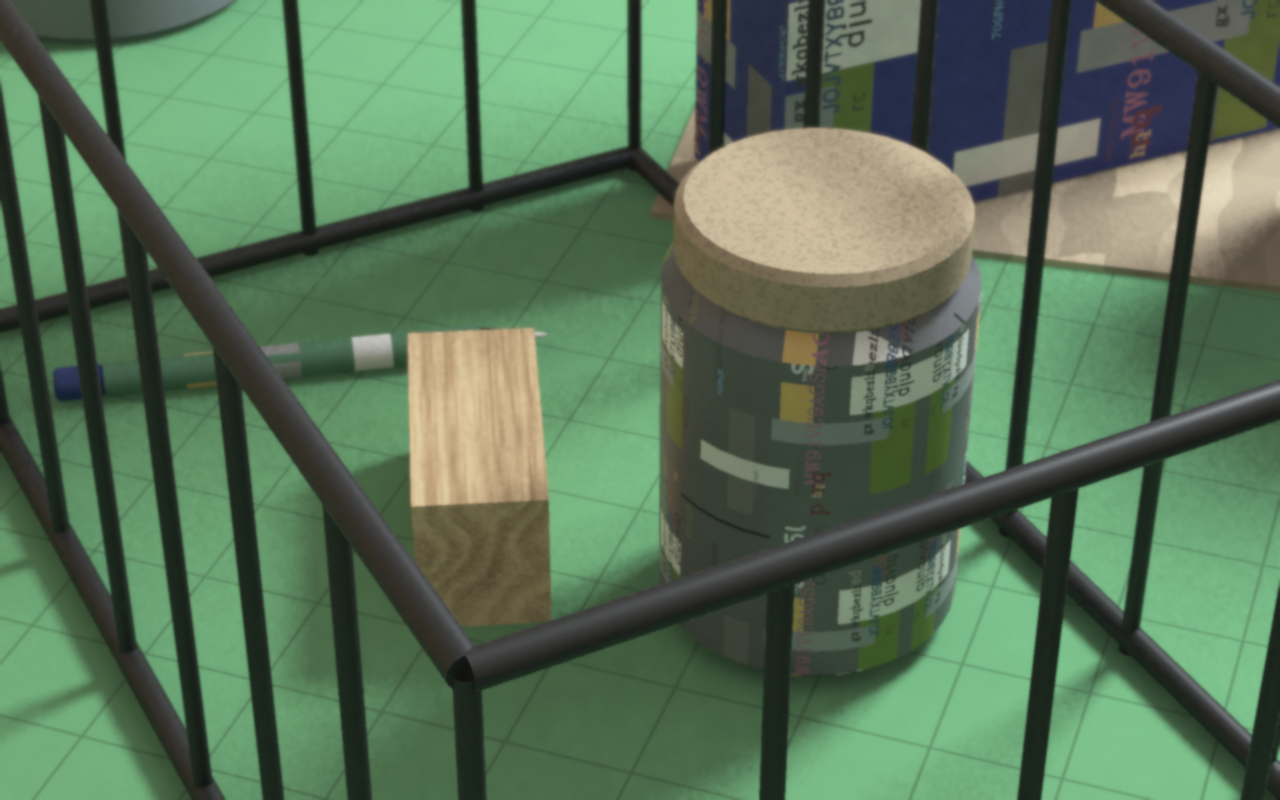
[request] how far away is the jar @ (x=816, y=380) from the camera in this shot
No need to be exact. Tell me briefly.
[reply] Roughly 0.57 metres from the viewpoint.
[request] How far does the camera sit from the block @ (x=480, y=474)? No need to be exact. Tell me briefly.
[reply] 0.63 metres, roughly.
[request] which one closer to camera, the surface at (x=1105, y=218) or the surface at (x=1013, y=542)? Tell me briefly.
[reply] The surface at (x=1013, y=542).
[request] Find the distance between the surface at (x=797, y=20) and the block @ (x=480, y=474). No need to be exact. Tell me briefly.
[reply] Estimated: 0.18 metres.
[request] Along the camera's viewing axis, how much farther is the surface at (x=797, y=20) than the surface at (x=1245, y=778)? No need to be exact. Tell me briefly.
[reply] 0.23 metres behind.
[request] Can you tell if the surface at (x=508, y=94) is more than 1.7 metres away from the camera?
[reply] no
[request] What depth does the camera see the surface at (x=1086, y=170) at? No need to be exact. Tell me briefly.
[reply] 0.80 metres or so.
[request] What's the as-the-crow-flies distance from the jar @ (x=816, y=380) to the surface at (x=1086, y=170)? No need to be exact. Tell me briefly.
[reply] 0.26 metres
